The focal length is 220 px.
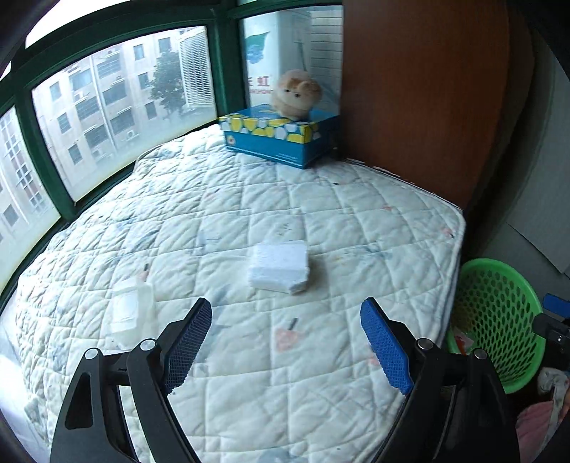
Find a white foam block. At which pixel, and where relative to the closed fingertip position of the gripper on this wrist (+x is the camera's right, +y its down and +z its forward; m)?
(279, 267), offset (-0.005, -0.009, 0.095)

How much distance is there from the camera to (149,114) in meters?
0.475

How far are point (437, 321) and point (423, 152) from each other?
0.968 feet

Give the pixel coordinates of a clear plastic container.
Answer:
(132, 313)

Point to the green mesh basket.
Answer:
[499,320]

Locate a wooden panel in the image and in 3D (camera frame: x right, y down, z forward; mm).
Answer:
(427, 106), at (241, -228, 256)

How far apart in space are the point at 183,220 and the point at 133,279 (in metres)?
0.125

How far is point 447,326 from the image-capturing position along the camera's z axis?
194 mm

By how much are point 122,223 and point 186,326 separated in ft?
1.244

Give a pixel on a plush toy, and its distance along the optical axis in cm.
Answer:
(297, 94), 30.5 cm

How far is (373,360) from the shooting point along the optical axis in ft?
0.577

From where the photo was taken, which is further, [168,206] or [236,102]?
[236,102]

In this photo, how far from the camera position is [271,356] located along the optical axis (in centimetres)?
18.9

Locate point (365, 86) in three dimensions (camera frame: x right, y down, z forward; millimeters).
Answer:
(147, -283, 303)

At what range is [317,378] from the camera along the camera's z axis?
17.1 cm

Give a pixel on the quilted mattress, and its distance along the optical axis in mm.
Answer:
(320, 373), 174 mm

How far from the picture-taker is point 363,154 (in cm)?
40.5

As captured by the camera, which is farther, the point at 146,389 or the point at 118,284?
the point at 118,284

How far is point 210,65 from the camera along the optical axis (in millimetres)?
521

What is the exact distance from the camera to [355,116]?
359mm

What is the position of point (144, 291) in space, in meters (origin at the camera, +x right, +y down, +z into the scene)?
(-0.183, 0.065, 0.239)

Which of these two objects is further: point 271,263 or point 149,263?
point 149,263

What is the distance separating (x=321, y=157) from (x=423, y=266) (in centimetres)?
30.1
